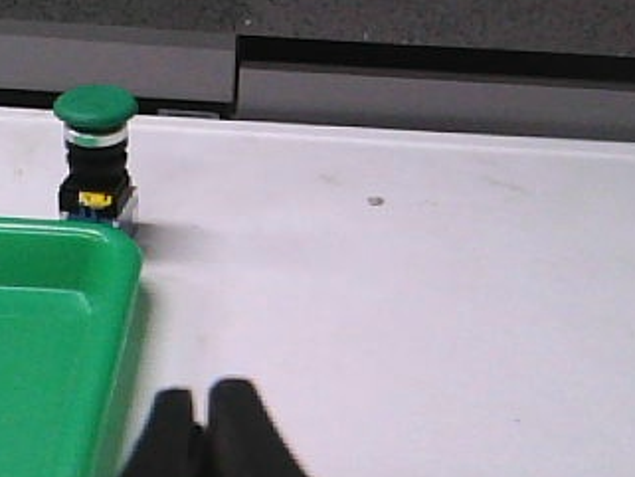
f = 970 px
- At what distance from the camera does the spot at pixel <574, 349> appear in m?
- 0.436 m
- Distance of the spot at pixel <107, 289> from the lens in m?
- 0.411 m
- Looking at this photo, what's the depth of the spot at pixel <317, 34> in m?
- 0.568 m
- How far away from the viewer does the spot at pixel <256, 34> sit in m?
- 0.568 m
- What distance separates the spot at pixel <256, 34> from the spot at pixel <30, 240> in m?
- 0.208 m
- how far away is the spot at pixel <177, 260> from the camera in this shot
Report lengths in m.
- 0.466 m
